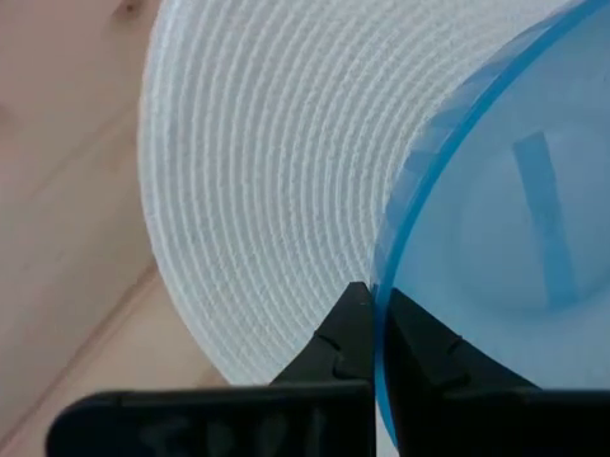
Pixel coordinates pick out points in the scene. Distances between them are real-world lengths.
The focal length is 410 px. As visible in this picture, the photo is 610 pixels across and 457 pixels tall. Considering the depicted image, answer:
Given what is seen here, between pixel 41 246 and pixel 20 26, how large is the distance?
9.4cm

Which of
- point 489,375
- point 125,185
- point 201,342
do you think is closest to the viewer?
point 489,375

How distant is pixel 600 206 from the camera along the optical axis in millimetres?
139

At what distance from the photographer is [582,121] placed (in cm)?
11.9

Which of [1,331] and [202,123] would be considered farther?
[1,331]

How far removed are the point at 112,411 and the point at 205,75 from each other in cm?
16.1

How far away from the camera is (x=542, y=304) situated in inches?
5.98

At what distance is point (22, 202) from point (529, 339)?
0.22m

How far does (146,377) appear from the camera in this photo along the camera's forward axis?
225mm

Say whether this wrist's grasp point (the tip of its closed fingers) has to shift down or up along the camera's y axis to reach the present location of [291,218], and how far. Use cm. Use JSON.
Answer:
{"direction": "up", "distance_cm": 2.5}

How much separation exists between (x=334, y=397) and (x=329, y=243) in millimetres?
165

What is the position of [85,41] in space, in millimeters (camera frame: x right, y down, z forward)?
(-88, -76, 174)

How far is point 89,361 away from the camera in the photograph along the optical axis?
222 millimetres

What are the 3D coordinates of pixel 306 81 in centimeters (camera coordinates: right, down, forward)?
(0.1, -6.2, 17.6)

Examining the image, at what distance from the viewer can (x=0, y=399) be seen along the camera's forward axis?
229mm

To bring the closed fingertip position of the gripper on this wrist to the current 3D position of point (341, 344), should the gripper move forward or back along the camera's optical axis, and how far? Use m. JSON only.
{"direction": "back", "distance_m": 0.037}

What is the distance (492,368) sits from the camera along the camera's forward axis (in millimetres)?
62

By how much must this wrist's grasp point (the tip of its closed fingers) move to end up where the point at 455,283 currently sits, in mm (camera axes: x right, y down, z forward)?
(32, -1, 31)

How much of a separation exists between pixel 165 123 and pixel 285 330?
0.11 meters

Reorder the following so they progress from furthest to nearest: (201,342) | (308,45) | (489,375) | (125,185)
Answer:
1. (201,342)
2. (125,185)
3. (308,45)
4. (489,375)

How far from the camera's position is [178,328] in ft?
0.71

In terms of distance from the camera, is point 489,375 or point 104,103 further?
point 104,103

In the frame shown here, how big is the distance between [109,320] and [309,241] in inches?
4.26

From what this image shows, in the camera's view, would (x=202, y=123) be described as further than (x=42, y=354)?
No

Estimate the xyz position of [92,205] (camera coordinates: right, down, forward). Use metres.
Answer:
(-0.096, -0.011, 0.196)

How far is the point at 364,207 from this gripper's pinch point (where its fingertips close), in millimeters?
91

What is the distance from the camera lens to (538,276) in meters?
0.15
